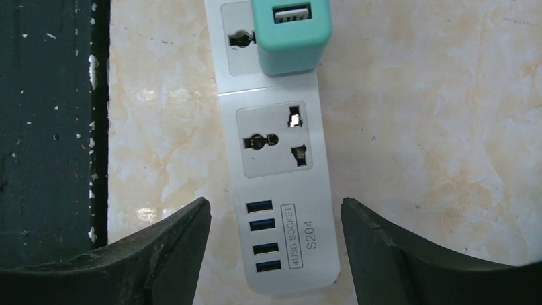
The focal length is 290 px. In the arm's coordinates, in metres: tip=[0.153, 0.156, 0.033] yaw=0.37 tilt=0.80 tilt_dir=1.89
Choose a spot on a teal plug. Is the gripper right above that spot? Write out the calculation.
Teal plug: at (293, 21)
Spot straight below the gripper: (277, 203)
Gap right in the picture ~ 0.002 m
Gap up in the picture ~ 0.070 m
Picture right, in the arm's axes = (cos(yaw), sin(yaw)) = (cos(0.37), sin(0.37)) = (0.932, 0.362)
Picture up, in the arm's axes = (-sin(yaw), cos(yaw)) = (-0.362, 0.932)
Move = gap right * picture right + gap up * picture up = 0.002 * (0.932, 0.362) + 0.070 * (-0.362, 0.932) = (-0.023, 0.066) m
New position = tip + move = (0.153, 0.156) + (-0.023, 0.066) = (0.130, 0.222) m
Distance to move = sqrt((-0.023)**2 + 0.066**2) = 0.070 m
Lined up (within 0.02 m)? 0.070 >= 0.02, so no
